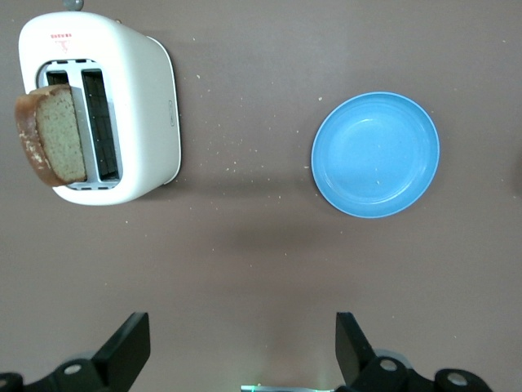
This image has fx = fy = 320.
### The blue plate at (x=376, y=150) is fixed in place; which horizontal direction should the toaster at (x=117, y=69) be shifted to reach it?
right

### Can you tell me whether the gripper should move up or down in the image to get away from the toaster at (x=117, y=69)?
down

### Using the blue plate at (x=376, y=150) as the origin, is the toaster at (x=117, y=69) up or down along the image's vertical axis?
up

